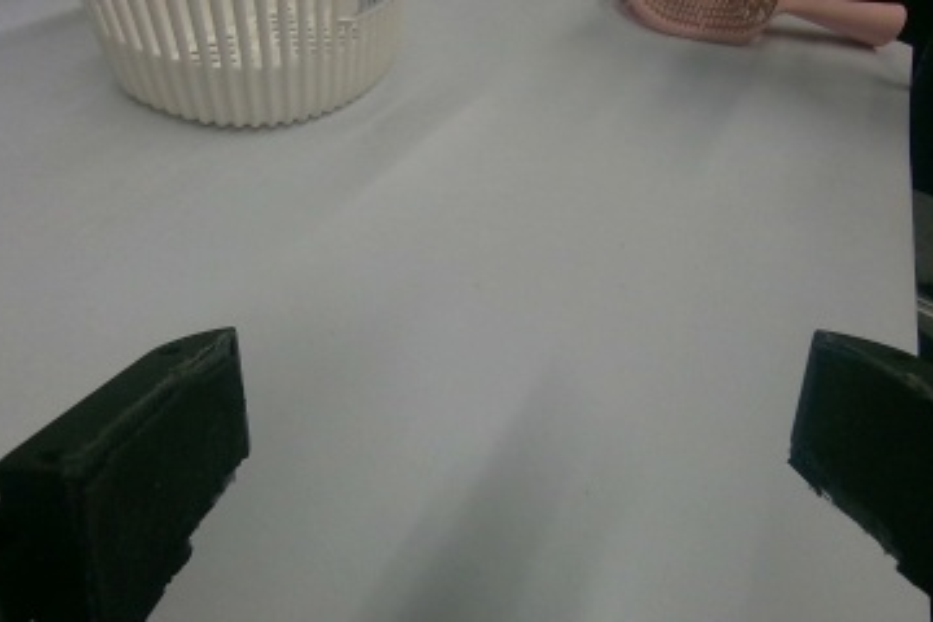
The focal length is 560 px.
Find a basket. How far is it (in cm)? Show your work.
Position in the image: (252, 63)
Edge pixels: (110, 63), (390, 63)
Size in the image = 390 - 110 = 280 px
True size ~ 12.5 cm
Distance from the camera = focal length * true size / size in the image = 560 * 12.5 / 280 = 25.0 cm
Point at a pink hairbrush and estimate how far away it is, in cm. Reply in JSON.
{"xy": [711, 27], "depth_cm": 40.6}
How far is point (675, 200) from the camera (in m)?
0.278
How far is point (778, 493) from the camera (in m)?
0.185
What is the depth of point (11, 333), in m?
0.177
